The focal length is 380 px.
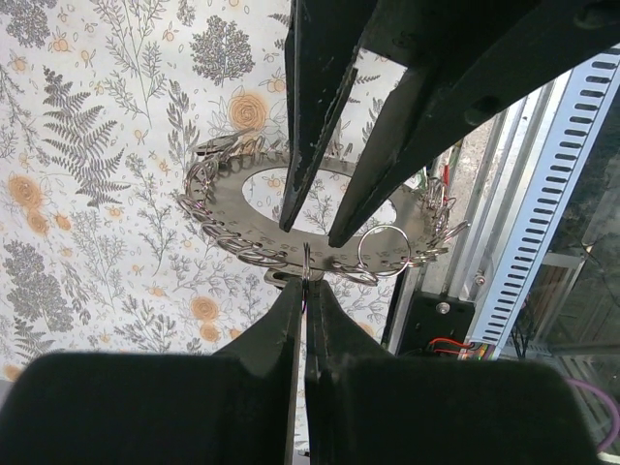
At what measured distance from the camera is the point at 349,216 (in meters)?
0.14

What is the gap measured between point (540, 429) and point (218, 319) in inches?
19.66

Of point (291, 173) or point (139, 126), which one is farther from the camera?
point (139, 126)

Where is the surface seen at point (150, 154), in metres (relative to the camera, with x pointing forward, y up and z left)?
(0.412, 0.091, 0.178)

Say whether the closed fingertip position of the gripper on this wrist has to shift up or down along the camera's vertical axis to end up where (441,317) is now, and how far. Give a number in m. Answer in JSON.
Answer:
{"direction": "down", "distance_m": 0.074}

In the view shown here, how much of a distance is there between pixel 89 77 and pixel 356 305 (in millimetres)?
382

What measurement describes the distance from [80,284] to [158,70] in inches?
12.54

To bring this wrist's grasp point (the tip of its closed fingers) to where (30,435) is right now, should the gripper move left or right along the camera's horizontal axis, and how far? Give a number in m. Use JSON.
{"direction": "left", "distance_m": 0.018}

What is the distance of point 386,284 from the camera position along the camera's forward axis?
0.43 metres

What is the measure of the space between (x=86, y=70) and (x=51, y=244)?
240 millimetres

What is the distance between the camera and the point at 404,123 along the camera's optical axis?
111 mm

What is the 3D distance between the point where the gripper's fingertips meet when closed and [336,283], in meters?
0.30

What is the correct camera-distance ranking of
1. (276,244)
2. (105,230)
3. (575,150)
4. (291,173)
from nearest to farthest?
(291,173)
(276,244)
(575,150)
(105,230)

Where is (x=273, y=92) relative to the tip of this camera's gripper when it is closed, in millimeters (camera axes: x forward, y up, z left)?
(212, 158, 33)

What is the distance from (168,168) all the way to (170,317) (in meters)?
0.21

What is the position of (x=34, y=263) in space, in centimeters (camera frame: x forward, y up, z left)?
(51.3, -3.6, 38.3)

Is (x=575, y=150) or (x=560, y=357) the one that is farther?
(x=560, y=357)

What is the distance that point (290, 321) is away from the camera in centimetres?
9.6

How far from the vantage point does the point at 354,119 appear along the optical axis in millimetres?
360

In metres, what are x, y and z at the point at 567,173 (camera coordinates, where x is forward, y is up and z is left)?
(0.347, 0.059, -0.237)

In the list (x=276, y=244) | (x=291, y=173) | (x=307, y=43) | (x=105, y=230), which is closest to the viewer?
(x=307, y=43)

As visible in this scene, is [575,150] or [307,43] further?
[575,150]

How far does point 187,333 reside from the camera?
0.52 meters

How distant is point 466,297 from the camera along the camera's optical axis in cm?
42.3

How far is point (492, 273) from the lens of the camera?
0.41 m

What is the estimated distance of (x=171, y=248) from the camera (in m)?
0.46

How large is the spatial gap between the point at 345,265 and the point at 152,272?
395 millimetres
